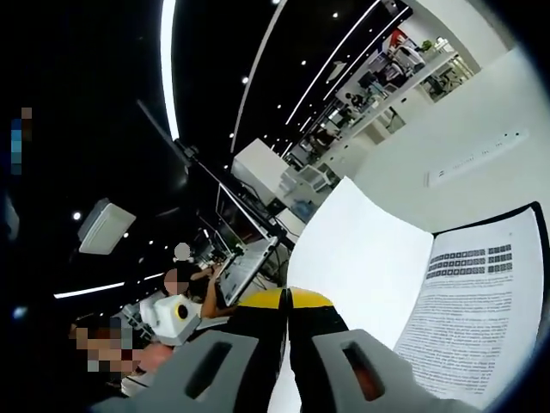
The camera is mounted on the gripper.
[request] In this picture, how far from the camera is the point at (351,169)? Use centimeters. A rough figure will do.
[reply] I'd estimate 261 centimeters.
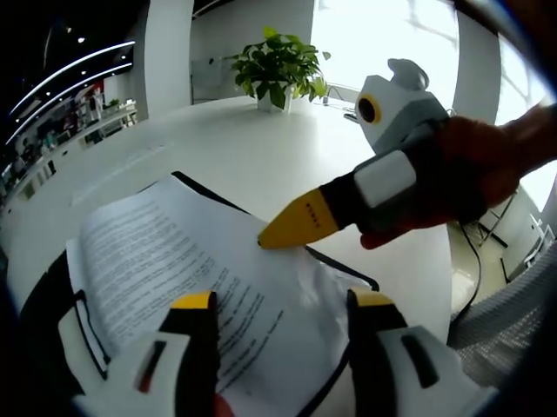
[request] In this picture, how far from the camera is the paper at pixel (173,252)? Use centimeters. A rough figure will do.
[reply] I'd estimate 14 centimeters.
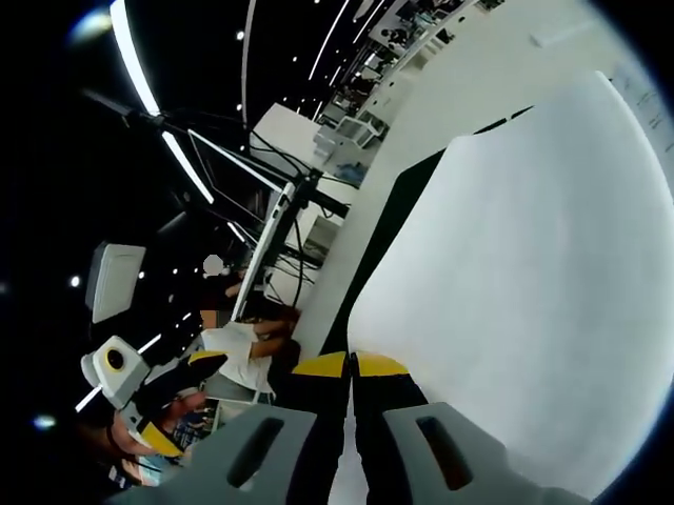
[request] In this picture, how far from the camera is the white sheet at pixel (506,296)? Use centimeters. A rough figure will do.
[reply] I'd estimate 8 centimeters.
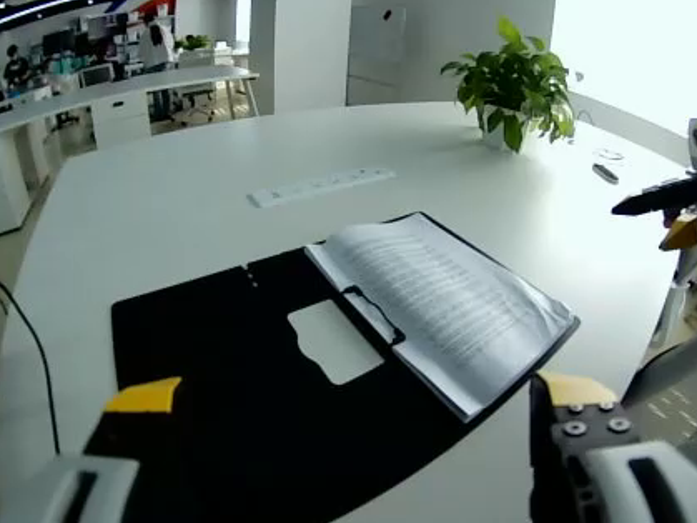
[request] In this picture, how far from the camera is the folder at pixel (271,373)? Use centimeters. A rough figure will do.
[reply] I'd estimate 32 centimeters.
